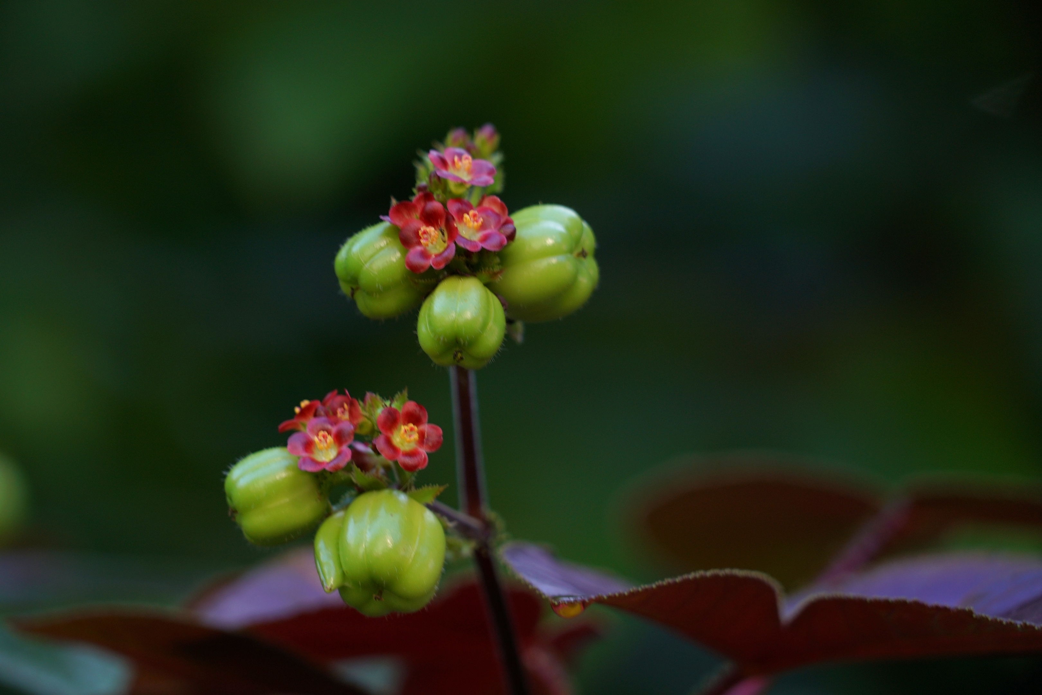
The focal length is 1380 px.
The green seed pod @ 390,553 is at a depth of 11.5 centimetres.
The pink flower cluster @ 339,435 is at a depth of 11.8 centimetres.
The surface at 422,556 is at a depth of 11.6 centimetres.
The surface at 426,567 is at a depth of 11.7 centimetres.
The red flower @ 424,232 is at a depth of 12.2 centimetres.
The surface at 342,570 is at a depth of 11.7 centimetres.
The surface at 443,209 and the green seed pod @ 390,553 sit about 3.0 centimetres from each other.
